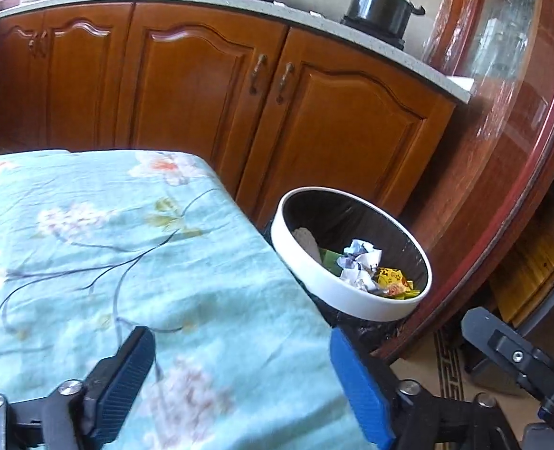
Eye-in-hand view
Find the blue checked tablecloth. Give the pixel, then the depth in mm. No blue checked tablecloth visible
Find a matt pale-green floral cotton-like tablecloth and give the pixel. (64, 250)
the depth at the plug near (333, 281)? Plug not found
